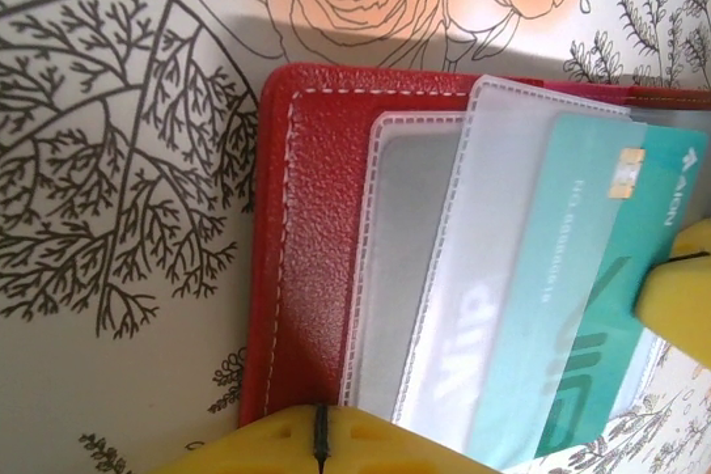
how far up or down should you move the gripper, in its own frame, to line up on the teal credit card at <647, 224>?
24 mm up
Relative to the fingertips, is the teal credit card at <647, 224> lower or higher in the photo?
higher
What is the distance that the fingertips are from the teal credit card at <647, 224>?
approximately 91 mm
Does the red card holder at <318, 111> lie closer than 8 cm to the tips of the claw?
yes
